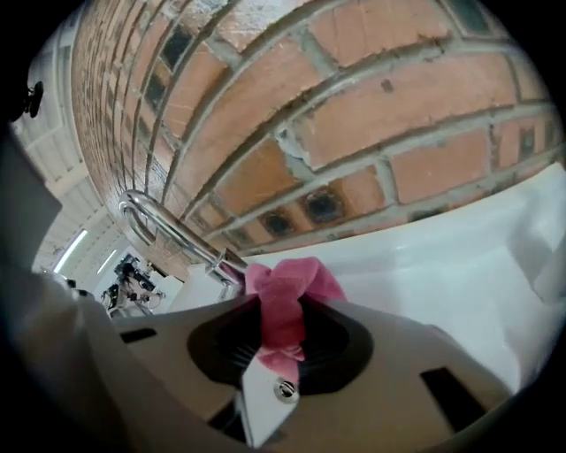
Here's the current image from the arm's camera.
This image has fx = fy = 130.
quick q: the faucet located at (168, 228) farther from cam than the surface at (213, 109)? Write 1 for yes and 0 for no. 1
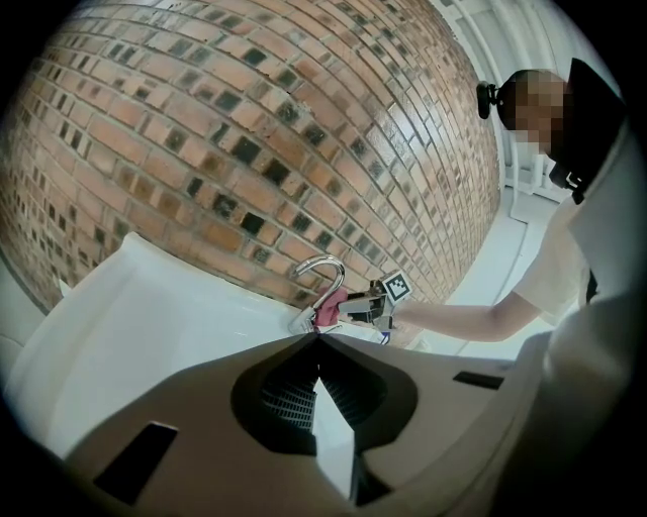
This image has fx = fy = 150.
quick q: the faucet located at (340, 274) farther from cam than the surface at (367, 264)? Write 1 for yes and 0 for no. 0
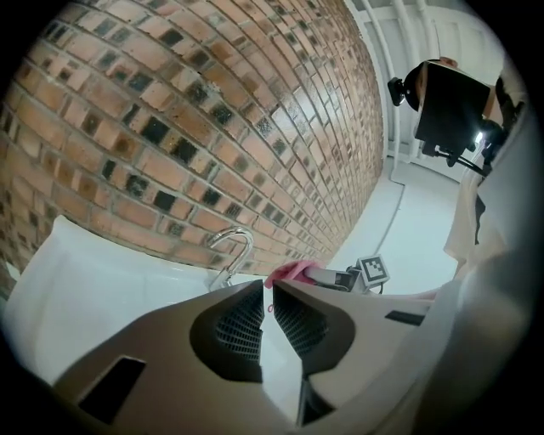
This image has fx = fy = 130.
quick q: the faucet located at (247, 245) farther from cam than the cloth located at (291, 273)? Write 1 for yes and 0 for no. 1
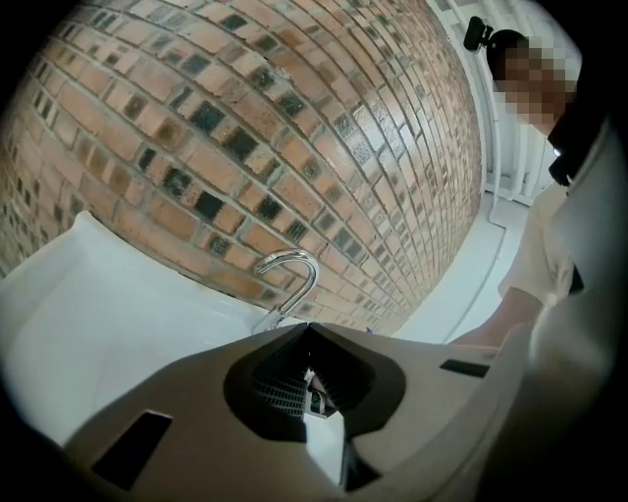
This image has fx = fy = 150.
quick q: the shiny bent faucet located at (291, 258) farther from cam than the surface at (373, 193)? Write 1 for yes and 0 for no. 0
